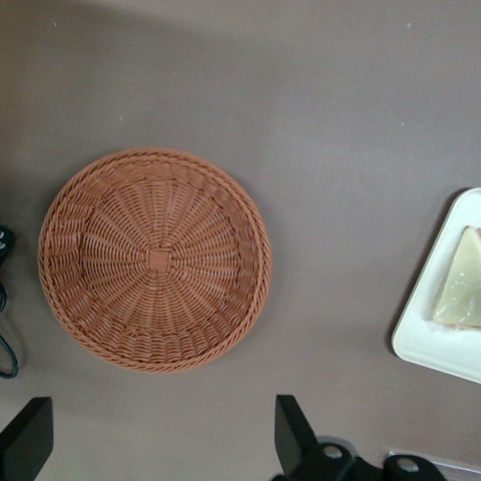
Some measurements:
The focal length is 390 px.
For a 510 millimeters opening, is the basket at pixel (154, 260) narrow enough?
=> Yes.
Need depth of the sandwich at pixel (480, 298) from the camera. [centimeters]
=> About 51 centimeters from the camera.
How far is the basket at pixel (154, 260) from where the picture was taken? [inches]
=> Around 21 inches.
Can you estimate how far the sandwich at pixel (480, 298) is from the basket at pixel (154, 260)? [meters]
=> ~0.44 meters
